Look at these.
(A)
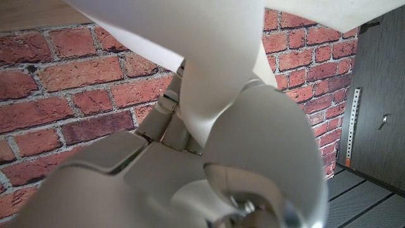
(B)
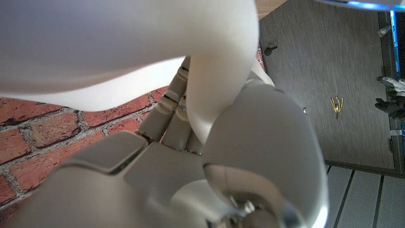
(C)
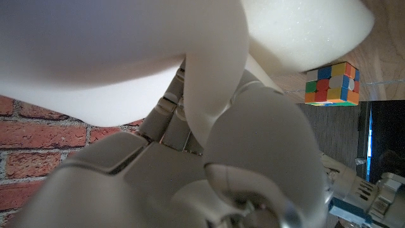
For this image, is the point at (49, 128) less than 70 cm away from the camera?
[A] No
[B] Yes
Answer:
B
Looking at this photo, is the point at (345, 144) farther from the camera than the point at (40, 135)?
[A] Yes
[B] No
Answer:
A
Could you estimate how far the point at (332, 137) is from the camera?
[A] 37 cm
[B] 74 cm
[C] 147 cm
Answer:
C
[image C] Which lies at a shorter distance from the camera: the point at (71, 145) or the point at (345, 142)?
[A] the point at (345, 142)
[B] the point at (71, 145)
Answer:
B
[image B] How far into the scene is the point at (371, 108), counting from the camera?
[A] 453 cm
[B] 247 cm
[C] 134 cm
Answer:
C
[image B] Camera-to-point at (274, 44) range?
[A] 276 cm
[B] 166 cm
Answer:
B
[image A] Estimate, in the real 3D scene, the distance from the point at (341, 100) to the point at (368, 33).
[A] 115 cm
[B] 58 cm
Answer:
A
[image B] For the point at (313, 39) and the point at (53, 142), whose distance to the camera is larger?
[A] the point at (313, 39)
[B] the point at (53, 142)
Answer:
A
